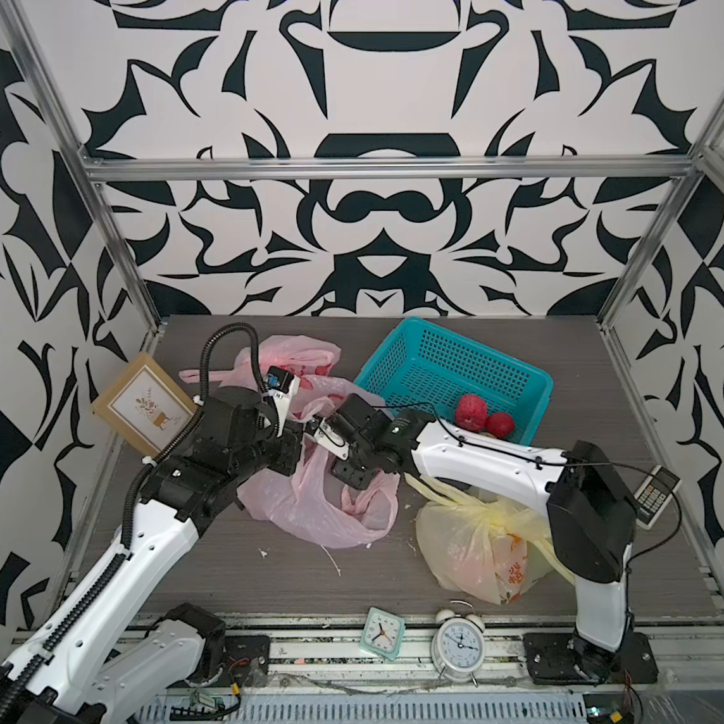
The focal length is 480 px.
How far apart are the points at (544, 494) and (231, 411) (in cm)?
35.1
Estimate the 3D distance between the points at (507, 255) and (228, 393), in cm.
80.7
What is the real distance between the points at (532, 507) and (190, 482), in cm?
37.0
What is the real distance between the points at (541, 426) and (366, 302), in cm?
53.7
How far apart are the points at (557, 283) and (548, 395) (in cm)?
36.8
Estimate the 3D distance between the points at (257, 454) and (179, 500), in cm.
13.7
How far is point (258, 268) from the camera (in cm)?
113.8
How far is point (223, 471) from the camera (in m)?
0.566
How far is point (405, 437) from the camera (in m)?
0.621
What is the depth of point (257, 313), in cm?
124.9
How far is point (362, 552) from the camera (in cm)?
86.9
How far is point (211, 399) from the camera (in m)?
0.564
